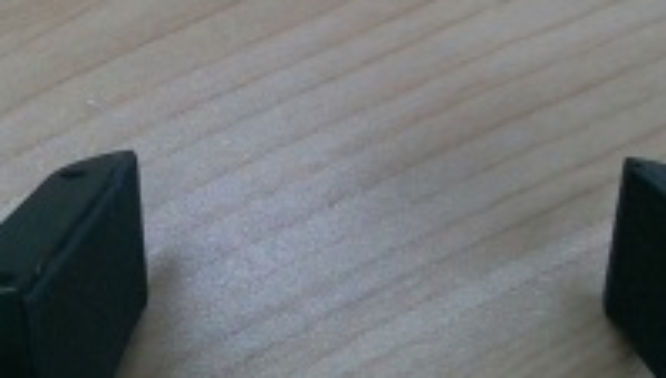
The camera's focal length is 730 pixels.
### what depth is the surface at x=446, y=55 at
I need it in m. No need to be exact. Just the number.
0.13

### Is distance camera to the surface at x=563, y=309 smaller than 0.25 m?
yes

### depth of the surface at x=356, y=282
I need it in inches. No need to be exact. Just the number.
4

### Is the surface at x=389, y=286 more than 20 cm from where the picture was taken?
no

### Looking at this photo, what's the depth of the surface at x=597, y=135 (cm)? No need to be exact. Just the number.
12

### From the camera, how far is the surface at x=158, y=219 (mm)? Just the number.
112

